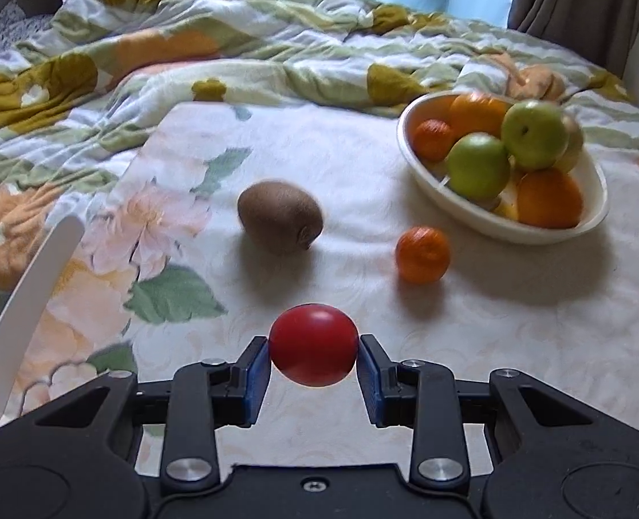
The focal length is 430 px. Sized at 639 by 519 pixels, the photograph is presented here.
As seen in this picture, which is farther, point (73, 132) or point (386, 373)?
point (73, 132)

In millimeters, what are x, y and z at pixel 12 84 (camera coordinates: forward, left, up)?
(708, 682, 385)

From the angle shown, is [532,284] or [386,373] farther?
[532,284]

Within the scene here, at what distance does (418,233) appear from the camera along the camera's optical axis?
10.62 inches

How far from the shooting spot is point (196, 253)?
0.957 ft

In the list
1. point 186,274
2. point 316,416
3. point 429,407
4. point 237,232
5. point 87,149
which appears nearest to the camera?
point 429,407

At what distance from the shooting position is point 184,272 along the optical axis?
0.921 ft

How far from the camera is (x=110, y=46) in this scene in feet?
2.54

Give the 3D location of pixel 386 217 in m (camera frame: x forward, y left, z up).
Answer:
(0.320, -0.050, 0.032)

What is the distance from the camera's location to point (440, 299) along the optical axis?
0.27 m

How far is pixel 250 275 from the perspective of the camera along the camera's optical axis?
28.1 cm

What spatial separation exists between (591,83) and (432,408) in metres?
1.20

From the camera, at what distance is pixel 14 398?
208 mm

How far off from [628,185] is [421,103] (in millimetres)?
250

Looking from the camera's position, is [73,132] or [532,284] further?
[73,132]

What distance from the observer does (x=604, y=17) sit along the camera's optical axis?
1.05 m

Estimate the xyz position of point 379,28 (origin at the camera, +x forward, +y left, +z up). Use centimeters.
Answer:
(102.6, -16.3, 62.3)

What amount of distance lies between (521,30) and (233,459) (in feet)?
5.13

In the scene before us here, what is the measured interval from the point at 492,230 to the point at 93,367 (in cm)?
28.4

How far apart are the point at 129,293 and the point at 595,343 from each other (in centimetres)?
32.5

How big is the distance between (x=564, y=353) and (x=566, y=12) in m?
1.41

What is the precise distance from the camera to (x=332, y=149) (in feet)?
1.22

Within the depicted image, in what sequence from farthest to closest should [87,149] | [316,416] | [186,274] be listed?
[87,149], [186,274], [316,416]
